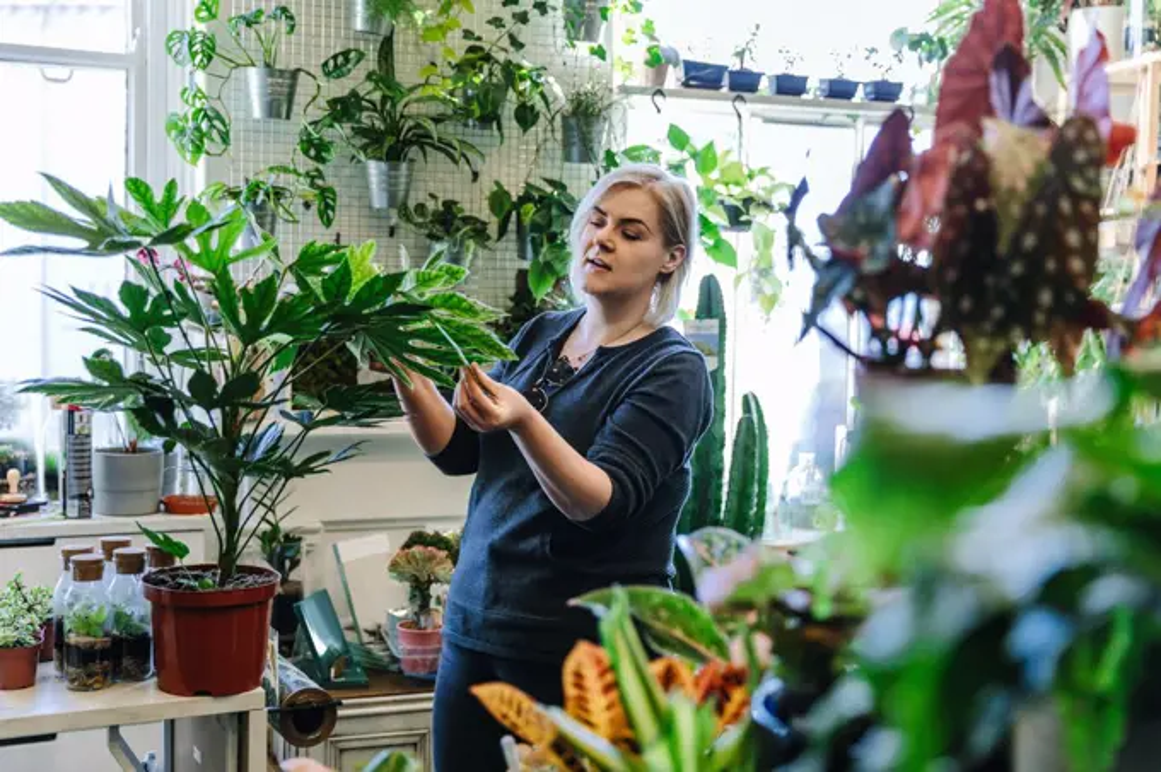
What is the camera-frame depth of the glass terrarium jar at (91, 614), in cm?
223.6
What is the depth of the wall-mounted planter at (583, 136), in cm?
398.8
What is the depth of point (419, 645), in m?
3.361
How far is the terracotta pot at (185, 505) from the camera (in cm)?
366.8
